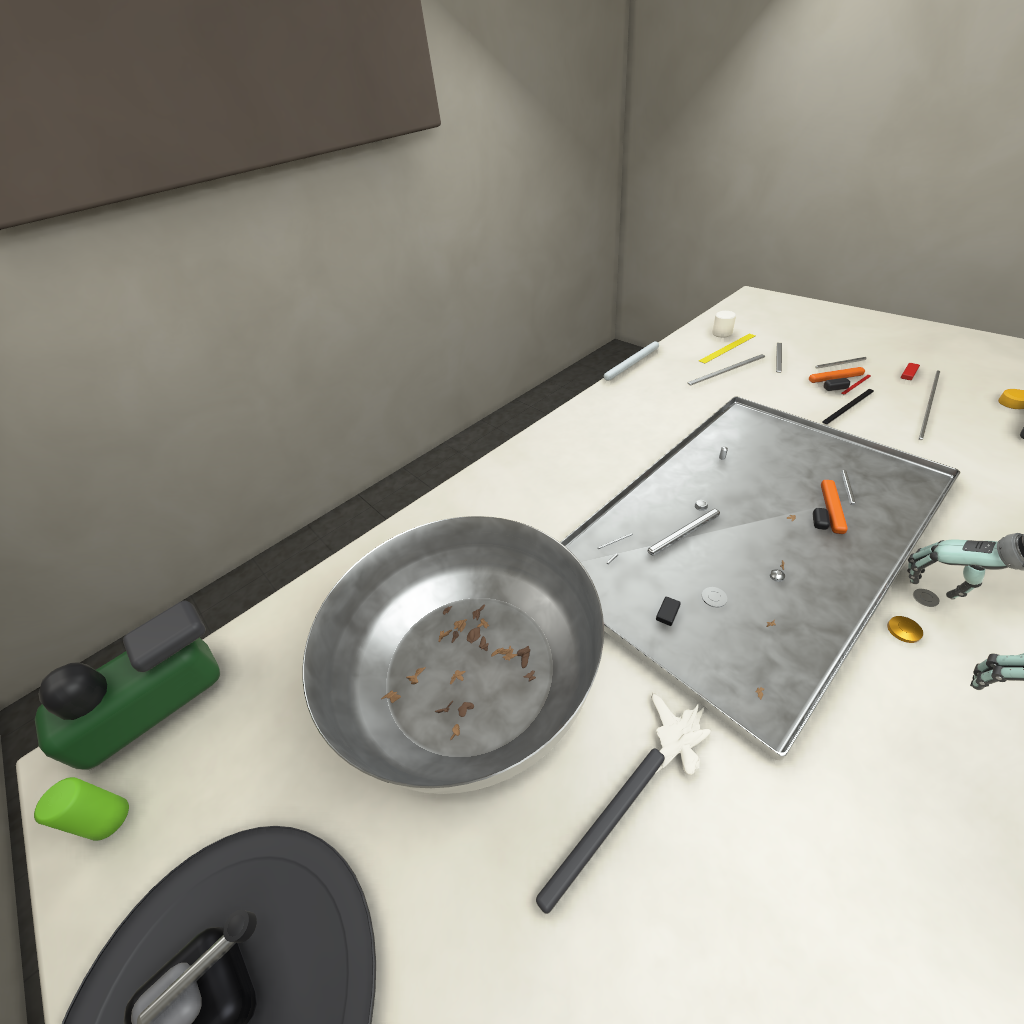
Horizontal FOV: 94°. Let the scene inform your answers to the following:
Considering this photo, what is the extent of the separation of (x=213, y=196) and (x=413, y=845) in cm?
201.3

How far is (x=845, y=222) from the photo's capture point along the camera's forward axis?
7.263ft

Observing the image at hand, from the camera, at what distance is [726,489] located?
1.266 m

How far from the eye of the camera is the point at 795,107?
2.123 m

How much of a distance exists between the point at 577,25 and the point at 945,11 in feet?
4.729

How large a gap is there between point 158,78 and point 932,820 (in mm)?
2424

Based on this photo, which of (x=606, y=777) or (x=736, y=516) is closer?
(x=606, y=777)

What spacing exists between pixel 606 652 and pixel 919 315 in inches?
95.17

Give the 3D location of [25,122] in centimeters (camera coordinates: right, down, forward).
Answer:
(-124.0, -99.2, 120.6)

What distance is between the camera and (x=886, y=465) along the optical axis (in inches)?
49.76

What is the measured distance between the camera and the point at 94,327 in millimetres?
1556

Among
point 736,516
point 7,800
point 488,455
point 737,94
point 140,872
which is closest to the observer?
point 140,872

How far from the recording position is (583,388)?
3.117m

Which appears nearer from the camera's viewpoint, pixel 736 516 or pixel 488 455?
pixel 736 516

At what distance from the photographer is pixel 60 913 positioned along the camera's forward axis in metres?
0.761

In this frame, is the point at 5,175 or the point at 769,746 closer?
the point at 769,746

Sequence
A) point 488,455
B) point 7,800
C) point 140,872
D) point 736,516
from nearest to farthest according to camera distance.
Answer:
1. point 140,872
2. point 736,516
3. point 488,455
4. point 7,800

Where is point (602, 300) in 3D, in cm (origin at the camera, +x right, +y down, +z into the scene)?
(62.5, -146.1, 326.9)

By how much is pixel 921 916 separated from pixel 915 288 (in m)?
2.530

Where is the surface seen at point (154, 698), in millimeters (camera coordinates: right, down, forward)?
(-697, 364, 923)

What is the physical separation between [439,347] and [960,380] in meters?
2.129

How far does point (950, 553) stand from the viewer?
89.2 cm

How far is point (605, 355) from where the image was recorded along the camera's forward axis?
3.402 meters
